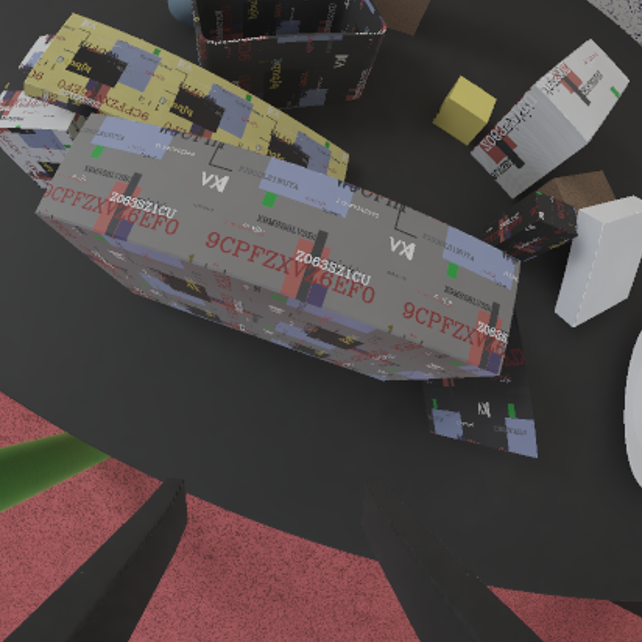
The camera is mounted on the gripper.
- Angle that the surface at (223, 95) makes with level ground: 30 deg
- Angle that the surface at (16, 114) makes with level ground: 0 deg
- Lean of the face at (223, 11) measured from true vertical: 0 deg
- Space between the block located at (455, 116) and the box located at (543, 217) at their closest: 8 centimetres
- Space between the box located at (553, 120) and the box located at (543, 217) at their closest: 4 centimetres
